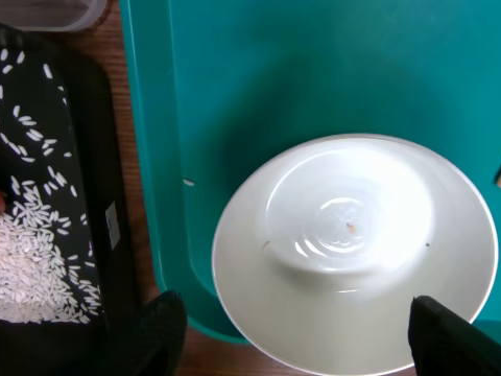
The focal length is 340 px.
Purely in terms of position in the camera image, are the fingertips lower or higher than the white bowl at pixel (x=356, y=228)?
Lower
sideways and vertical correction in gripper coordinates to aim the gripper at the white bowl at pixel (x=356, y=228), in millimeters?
32 mm right; 28 mm down
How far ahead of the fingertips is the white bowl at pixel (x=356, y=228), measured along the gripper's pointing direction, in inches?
Roughly 3.4 in
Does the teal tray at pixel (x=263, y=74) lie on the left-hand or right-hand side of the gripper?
Left
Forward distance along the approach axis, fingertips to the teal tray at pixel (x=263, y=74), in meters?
Roughly 0.098 m
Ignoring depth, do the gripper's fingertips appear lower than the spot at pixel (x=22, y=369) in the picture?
No
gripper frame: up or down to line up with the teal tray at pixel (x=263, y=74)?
Up
